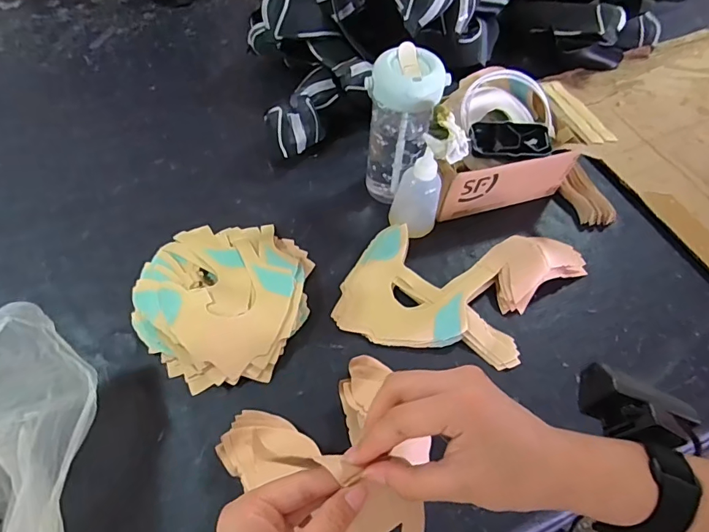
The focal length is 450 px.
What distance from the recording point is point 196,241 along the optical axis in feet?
2.035

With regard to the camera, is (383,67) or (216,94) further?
(216,94)

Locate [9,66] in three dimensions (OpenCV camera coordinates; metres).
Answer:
(-0.608, -0.351, 0.797)

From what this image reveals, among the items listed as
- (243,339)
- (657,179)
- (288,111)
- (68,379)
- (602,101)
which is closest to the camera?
(68,379)

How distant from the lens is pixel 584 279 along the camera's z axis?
63.4cm

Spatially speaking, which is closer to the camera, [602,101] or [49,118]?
[49,118]

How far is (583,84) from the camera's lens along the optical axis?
0.856m

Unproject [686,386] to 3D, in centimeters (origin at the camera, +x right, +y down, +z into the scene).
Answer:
(41.1, 14.9, 56.1)

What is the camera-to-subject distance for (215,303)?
52.7 cm

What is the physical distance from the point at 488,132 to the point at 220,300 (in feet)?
1.400

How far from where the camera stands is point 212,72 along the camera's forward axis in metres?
0.819

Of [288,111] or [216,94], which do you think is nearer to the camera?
[288,111]

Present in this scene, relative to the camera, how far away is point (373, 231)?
2.174ft

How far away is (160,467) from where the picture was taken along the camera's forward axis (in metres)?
0.478

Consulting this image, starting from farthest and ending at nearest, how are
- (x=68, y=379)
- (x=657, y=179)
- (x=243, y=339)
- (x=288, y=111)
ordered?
(x=657, y=179) → (x=288, y=111) → (x=243, y=339) → (x=68, y=379)

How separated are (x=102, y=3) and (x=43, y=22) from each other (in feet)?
0.383

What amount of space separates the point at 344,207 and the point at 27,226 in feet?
1.462

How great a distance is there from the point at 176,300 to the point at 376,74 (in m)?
0.355

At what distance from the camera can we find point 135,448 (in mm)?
489

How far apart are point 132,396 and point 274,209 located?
311 mm

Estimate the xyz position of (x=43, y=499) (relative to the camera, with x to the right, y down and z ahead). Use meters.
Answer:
(-0.268, 0.201, 0.390)

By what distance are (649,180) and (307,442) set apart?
67.2cm

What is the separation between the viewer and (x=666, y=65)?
3.023ft
